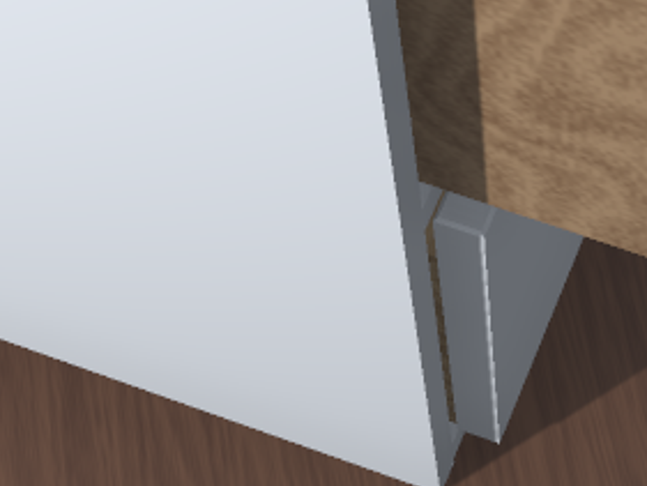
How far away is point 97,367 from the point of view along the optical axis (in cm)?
62.9

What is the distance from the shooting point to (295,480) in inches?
24.20

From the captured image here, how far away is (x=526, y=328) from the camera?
58.2cm

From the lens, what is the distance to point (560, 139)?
44.1cm

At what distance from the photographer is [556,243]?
22.98 inches

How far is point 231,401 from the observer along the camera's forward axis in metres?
0.61

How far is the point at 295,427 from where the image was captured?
60.7 centimetres
